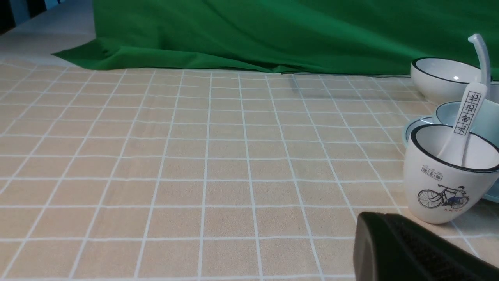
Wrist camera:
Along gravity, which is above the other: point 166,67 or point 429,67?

point 429,67

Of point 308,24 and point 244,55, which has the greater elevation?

point 308,24

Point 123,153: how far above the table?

0.0 inches

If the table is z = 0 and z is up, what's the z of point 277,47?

1.6 inches

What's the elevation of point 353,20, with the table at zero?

3.6 inches

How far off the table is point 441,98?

0.9 inches

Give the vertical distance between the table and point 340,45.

1.9 inches

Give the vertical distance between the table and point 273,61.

0.6 inches

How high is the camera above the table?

9.2 inches

